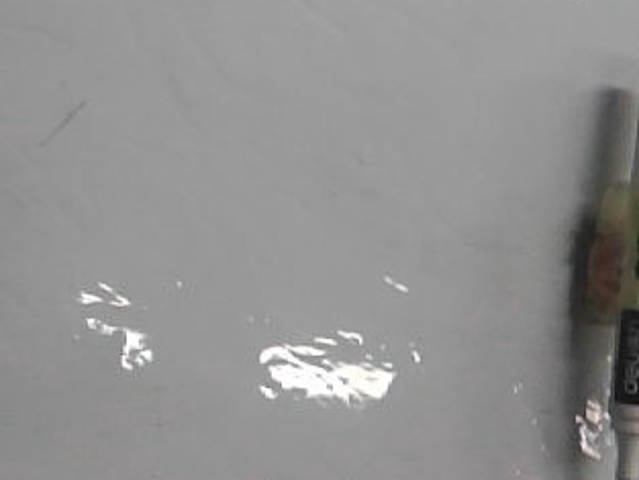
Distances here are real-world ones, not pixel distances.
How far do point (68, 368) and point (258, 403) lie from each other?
2.23 inches

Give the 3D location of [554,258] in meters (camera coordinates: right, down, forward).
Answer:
(0.074, 0.006, 0.320)

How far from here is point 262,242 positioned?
0.295 metres

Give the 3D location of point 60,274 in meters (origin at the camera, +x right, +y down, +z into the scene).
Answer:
(-0.072, 0.010, 0.278)

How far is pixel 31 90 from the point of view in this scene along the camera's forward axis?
275 mm

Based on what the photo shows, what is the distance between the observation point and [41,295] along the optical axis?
10.90 inches

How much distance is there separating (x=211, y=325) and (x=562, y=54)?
0.457 ft

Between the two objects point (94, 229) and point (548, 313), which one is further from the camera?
point (548, 313)

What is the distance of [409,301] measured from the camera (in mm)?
309

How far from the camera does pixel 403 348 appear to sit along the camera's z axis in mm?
310

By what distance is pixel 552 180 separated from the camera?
319 millimetres

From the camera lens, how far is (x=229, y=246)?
293 mm

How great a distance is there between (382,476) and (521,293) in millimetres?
72

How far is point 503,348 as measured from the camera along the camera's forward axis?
0.318 m

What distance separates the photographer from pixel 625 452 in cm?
29.7

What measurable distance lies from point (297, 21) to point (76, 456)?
0.141 m

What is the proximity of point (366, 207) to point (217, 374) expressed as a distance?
0.220ft

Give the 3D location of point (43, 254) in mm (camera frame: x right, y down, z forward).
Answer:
(-76, 4, 277)

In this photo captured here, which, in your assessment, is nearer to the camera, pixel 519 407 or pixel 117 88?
pixel 117 88

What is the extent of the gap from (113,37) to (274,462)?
0.132m
